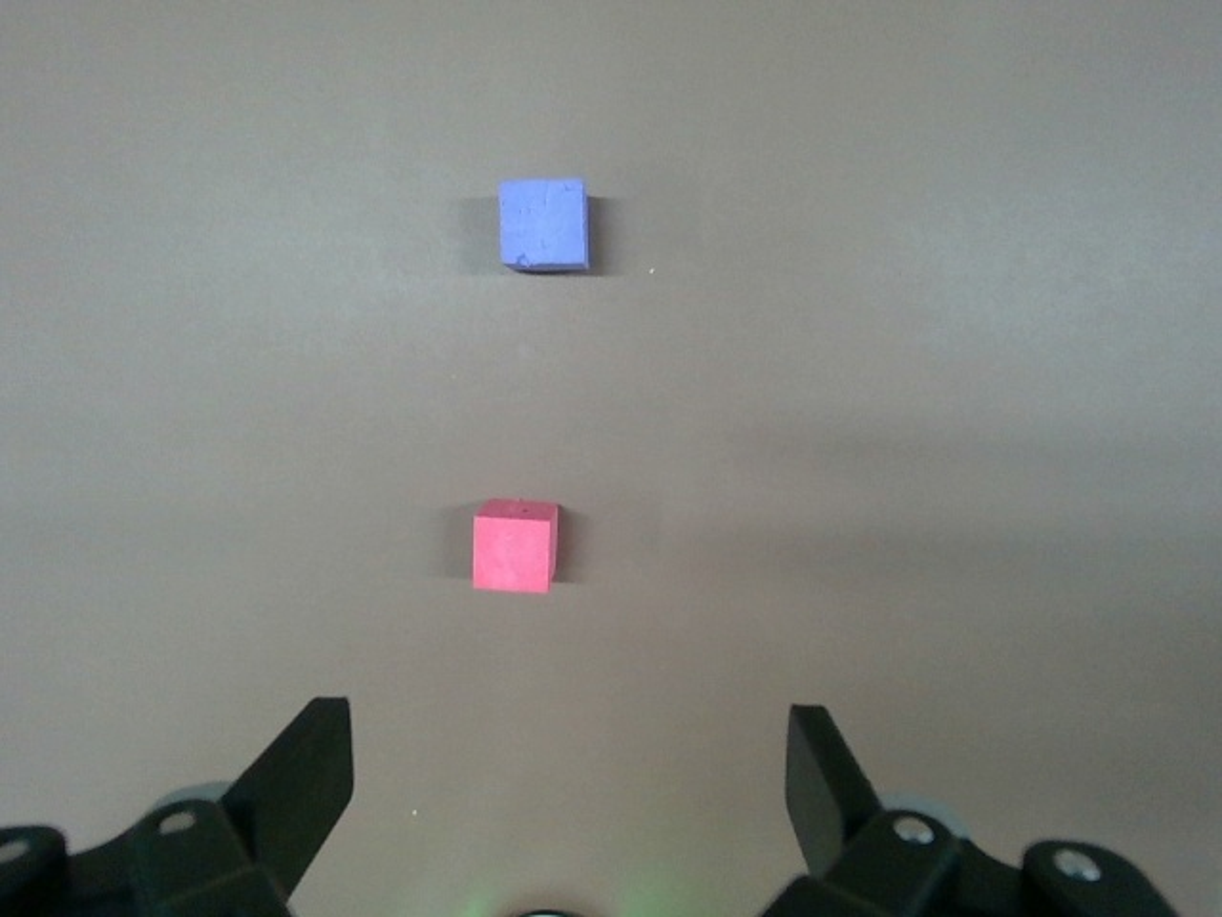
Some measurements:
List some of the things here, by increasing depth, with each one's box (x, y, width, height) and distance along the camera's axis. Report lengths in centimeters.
- blue cube: [500, 178, 90, 93], 53.2 cm
- pink cube: [474, 499, 85, 93], 57.4 cm

